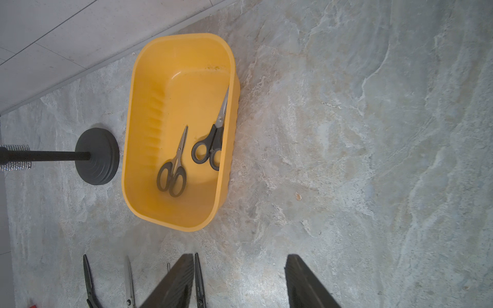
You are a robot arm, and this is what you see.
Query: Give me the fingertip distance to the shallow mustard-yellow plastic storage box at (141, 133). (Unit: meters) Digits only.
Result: 0.275
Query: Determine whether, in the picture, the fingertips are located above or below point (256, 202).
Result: below
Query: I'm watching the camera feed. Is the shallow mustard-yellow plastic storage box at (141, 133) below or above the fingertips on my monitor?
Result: above
